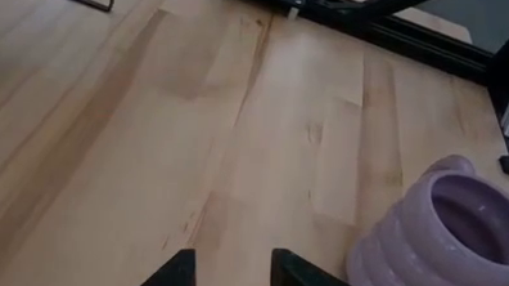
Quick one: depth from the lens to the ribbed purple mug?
roughly 9.9in
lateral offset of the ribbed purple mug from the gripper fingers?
right: 5.3in
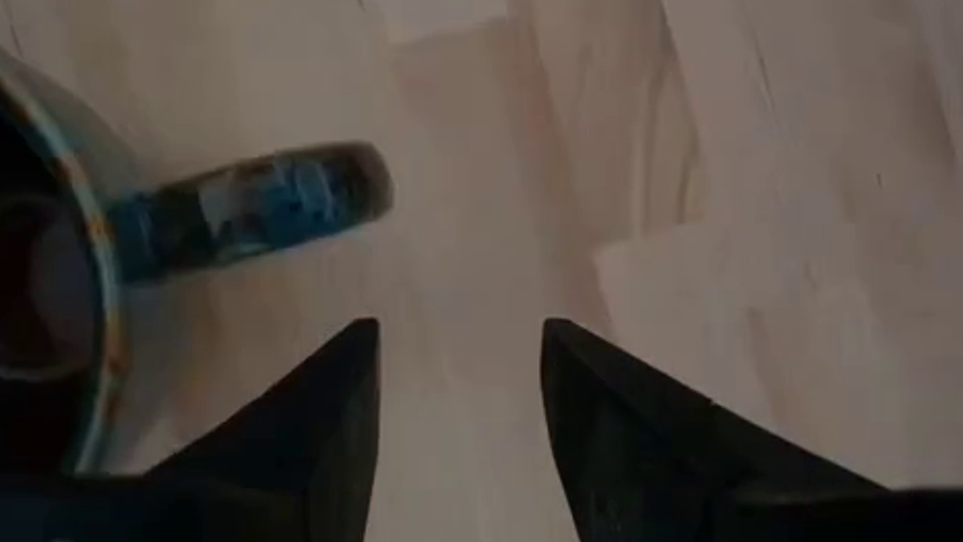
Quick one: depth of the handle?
roughly 3.9in
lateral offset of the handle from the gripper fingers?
left: 1.3in
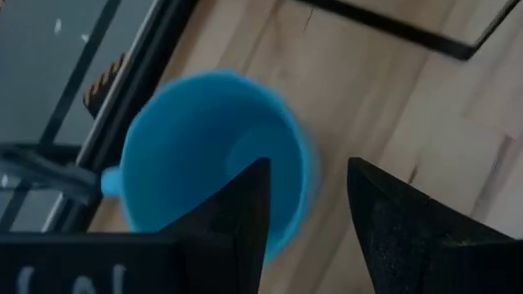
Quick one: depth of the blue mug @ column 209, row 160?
roughly 7.3in
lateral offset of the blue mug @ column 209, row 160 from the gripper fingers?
left: 2.1in
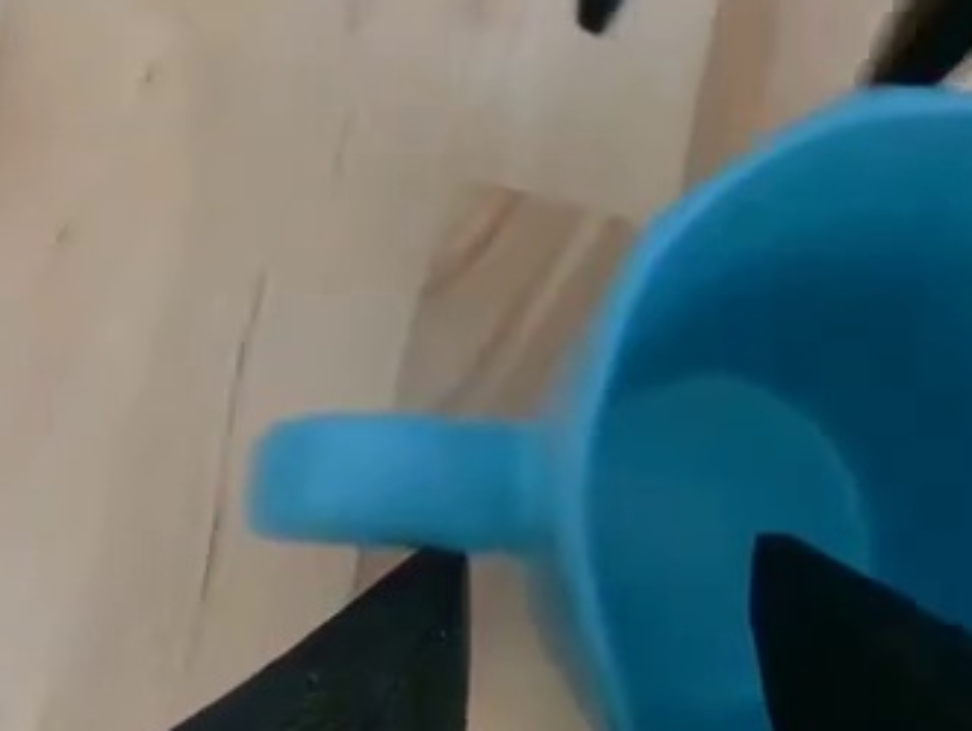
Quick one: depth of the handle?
roughly 3.8in
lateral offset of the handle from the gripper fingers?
left: 1.0in
